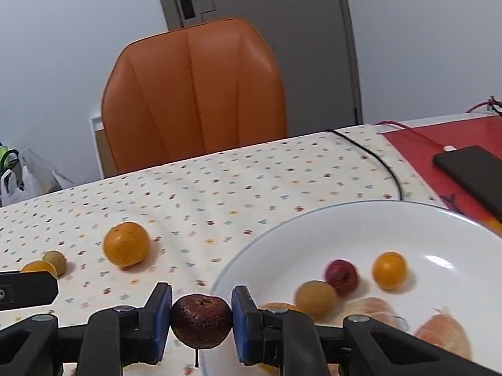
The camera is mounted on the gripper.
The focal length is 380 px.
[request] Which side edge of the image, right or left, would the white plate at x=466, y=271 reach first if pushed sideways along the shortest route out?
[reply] Right
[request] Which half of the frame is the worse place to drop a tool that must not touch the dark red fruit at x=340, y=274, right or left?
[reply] Right
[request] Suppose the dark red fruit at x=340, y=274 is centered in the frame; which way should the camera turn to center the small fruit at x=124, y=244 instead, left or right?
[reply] Left
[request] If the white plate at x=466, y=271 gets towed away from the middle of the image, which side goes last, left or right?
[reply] Left
